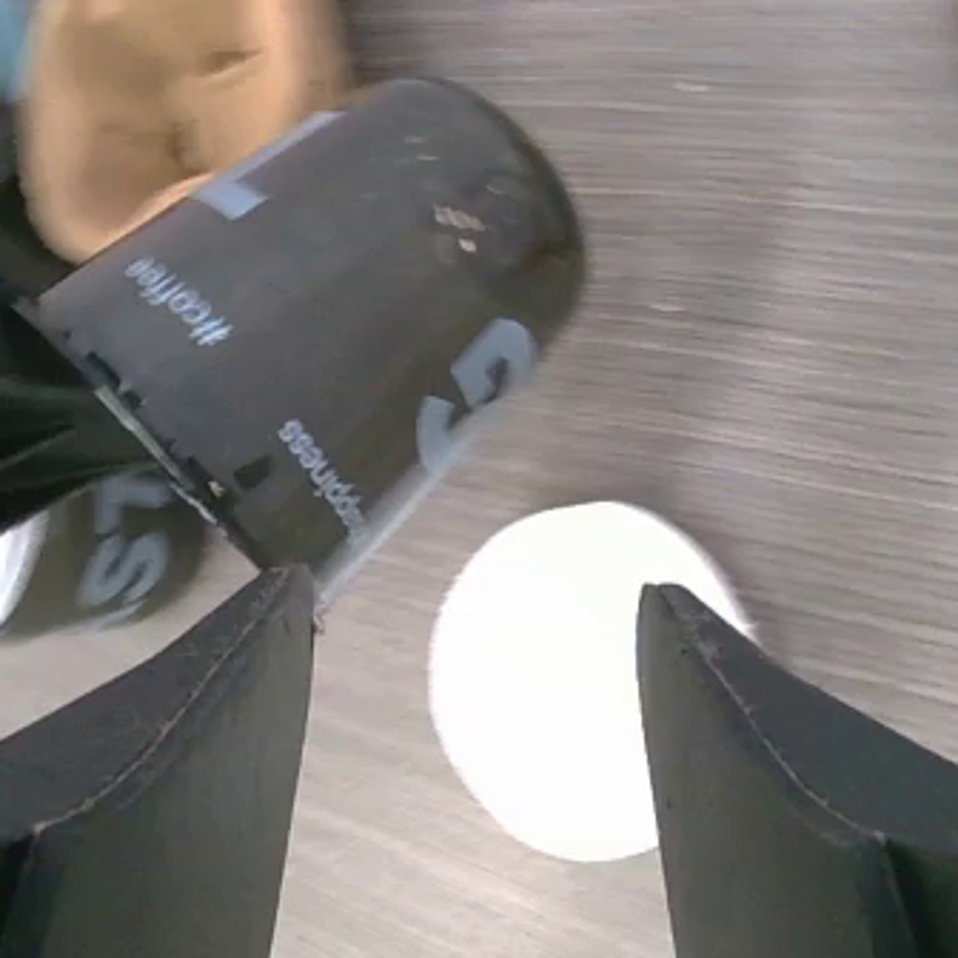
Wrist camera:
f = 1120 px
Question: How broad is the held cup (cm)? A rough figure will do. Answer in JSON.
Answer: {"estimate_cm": 6}

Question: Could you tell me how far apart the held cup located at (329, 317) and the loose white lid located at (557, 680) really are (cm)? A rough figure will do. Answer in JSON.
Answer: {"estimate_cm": 16}

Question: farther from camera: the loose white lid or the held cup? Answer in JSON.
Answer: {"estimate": "loose white lid"}

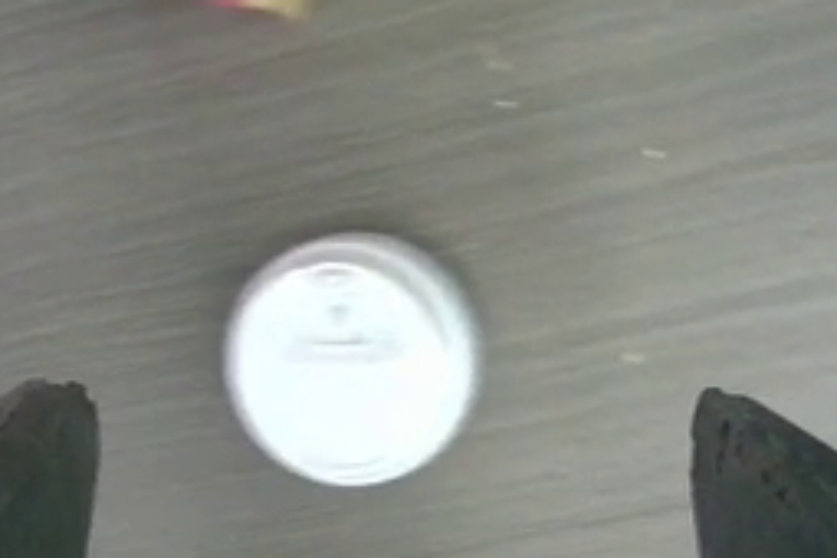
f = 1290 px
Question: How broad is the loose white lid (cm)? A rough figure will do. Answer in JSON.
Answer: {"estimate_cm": 9}

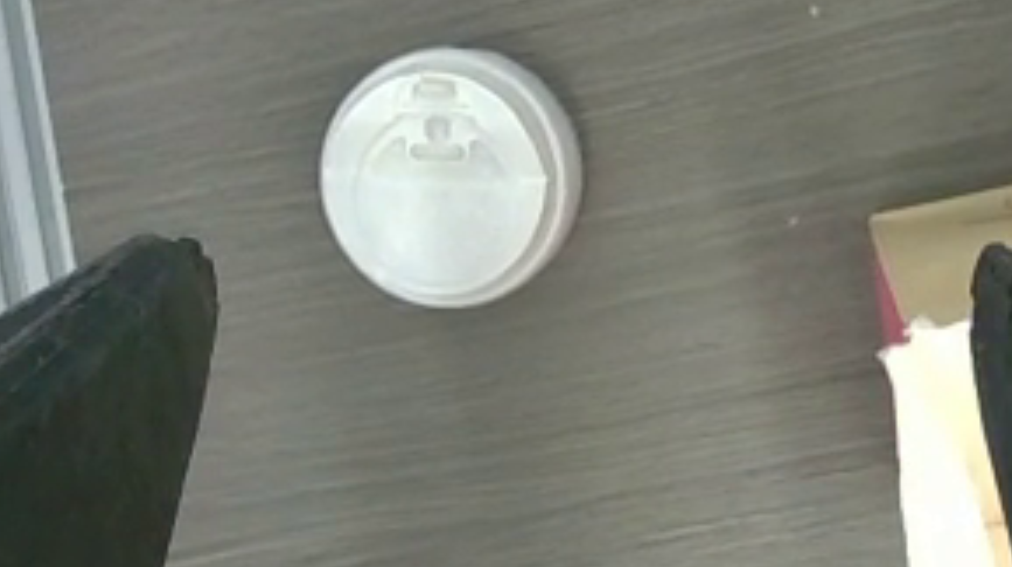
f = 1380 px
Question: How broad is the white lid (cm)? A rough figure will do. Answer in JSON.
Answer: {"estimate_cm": 9}

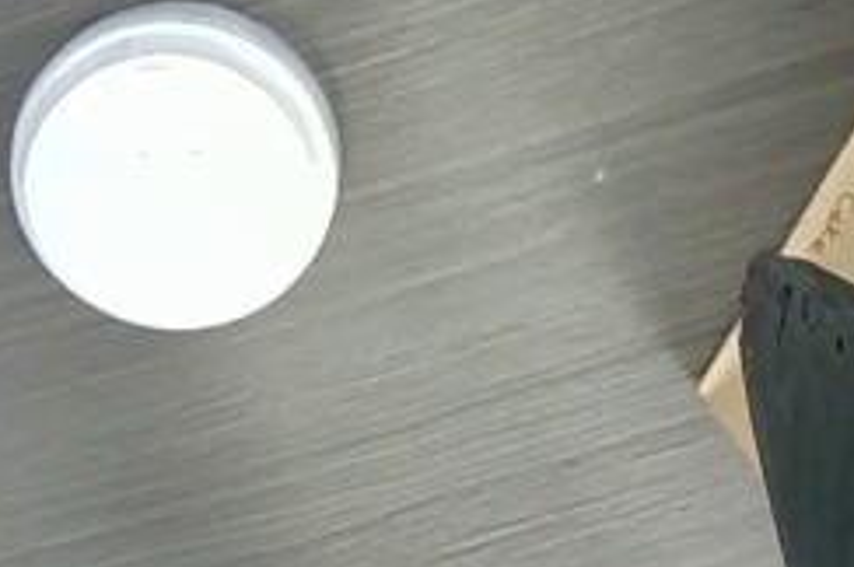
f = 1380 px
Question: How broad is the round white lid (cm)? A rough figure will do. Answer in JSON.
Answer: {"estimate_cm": 9}

